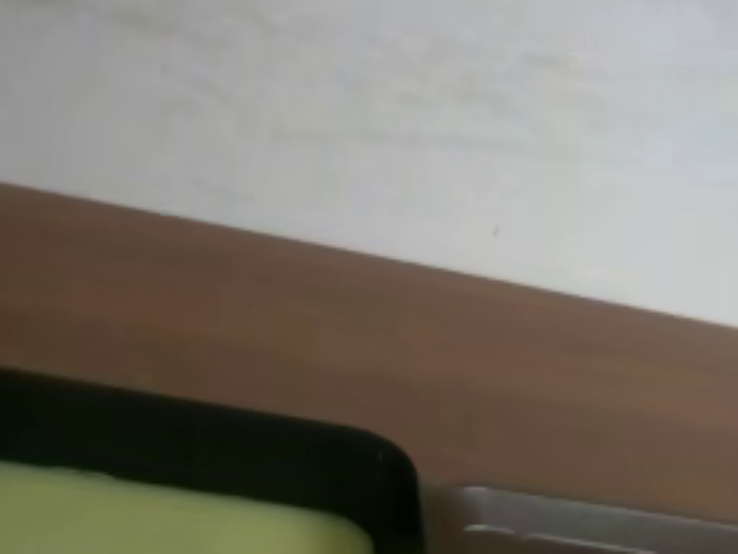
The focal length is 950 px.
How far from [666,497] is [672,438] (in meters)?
0.06

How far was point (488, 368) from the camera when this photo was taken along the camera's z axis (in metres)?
0.54

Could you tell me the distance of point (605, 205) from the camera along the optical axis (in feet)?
2.08

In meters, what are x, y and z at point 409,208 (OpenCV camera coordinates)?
(0.026, -0.044, 0.630)

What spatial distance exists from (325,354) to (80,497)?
18.2 cm

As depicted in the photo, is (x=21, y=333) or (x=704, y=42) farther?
(x=704, y=42)

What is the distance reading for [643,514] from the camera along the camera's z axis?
413mm

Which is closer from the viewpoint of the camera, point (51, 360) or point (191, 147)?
point (51, 360)

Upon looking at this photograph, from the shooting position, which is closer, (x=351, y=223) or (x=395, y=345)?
(x=395, y=345)

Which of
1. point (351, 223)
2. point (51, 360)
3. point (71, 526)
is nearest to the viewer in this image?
point (71, 526)

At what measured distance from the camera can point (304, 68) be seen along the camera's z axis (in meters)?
0.59

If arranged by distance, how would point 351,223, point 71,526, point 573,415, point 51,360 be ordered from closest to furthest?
point 71,526
point 51,360
point 573,415
point 351,223

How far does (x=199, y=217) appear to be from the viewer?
2.052 feet

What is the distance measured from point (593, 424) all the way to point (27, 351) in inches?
11.50

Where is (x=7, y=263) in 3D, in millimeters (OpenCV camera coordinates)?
(-198, -7, 516)

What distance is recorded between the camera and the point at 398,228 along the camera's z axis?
636mm

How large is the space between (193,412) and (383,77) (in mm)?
298

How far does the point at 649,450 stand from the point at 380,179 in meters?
0.24

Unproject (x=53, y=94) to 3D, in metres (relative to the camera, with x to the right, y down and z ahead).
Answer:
(-0.193, -0.110, 0.588)

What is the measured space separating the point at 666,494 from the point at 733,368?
0.18 metres

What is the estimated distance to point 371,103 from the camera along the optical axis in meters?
0.60

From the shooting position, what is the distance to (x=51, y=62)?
22.79 inches

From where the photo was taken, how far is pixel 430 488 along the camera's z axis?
419mm
